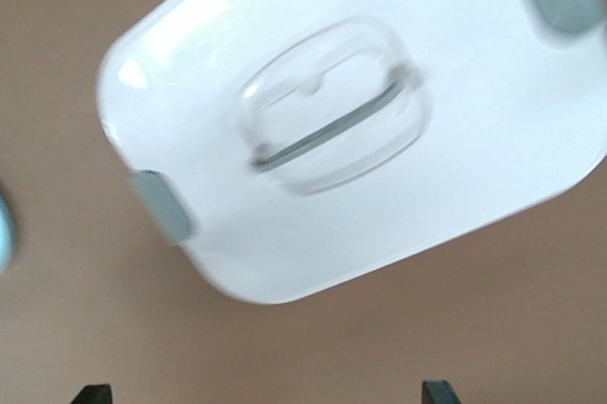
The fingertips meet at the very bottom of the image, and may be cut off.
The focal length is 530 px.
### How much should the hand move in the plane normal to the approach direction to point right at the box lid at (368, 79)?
5.4 cm right, then 11.8 cm up.

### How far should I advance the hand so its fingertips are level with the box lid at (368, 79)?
18.4 cm.

